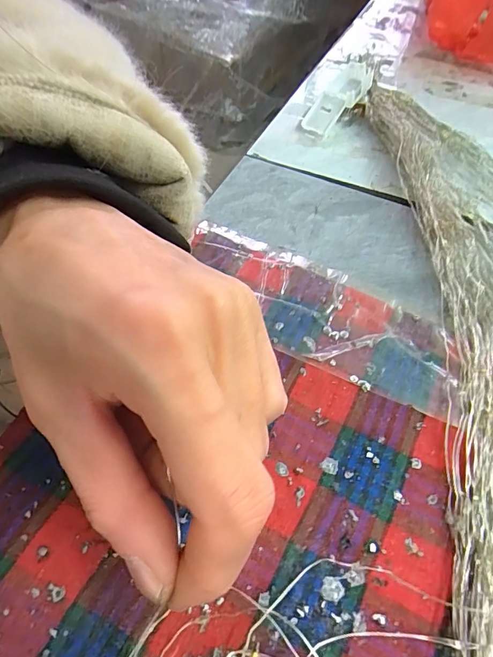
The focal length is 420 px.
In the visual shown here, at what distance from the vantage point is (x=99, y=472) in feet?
0.33

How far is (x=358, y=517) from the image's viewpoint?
0.14 m

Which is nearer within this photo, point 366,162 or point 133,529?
point 133,529

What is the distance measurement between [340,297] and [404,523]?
9.6 cm

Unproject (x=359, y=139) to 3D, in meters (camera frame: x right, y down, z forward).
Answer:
(0.073, -0.121, 0.268)

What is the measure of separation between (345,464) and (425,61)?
0.32 metres

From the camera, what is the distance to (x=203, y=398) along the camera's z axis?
8.6 cm

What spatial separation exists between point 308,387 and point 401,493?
0.165 feet

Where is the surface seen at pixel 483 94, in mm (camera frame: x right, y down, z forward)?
(165, -163, 291)

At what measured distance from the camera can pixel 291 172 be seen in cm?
24.9

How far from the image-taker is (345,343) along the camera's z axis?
0.18 metres

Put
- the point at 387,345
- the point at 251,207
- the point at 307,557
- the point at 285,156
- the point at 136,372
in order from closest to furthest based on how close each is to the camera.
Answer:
the point at 136,372 < the point at 307,557 < the point at 387,345 < the point at 251,207 < the point at 285,156

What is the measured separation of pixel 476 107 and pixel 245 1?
1.42 m

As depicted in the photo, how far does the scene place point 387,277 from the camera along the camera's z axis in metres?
0.20

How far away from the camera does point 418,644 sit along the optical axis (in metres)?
0.12

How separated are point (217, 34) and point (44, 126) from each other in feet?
5.01

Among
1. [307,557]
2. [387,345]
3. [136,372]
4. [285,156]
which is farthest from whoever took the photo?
[285,156]

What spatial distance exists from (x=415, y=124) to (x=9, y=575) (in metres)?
0.28

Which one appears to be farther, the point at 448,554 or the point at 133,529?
the point at 448,554

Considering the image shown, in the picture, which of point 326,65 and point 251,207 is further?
point 326,65

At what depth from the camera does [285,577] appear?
0.13 metres

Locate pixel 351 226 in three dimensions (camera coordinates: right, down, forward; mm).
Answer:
(57, -55, 224)

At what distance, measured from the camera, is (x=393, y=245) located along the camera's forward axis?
217 mm
